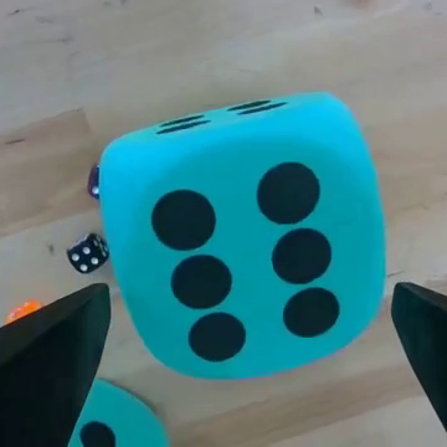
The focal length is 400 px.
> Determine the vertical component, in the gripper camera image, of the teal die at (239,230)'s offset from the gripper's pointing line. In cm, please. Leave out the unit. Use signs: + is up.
+1.8
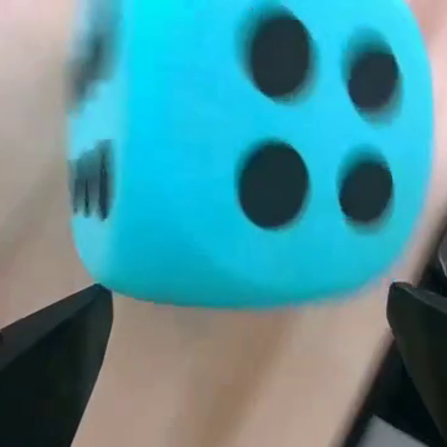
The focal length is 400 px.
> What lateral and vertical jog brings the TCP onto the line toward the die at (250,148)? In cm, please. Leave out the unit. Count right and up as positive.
-0.4, +4.3
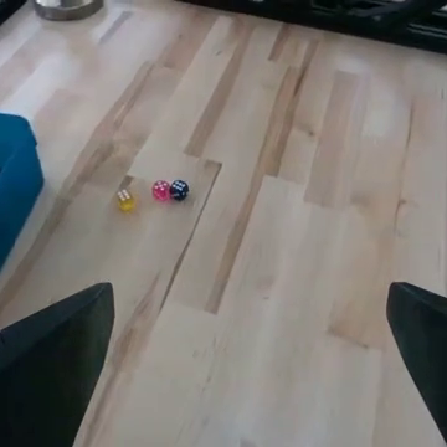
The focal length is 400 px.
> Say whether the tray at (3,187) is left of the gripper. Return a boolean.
True
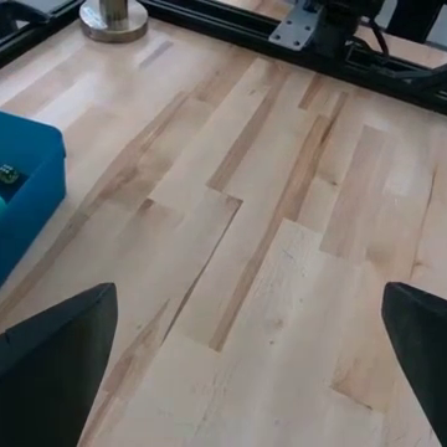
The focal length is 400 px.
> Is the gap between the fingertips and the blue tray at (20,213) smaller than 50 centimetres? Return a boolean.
True
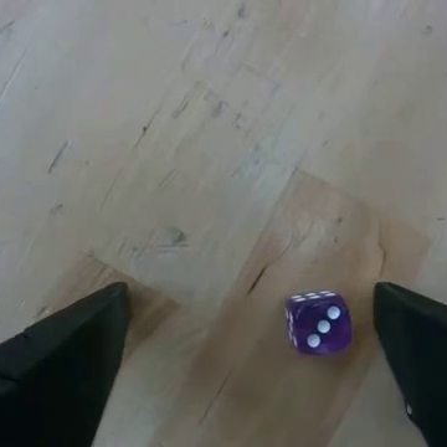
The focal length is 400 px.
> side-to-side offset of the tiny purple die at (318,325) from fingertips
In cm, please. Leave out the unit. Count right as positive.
+1.4
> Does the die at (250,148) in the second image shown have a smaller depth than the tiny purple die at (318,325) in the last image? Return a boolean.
True
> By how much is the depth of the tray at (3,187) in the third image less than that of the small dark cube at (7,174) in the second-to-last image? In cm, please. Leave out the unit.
6.9
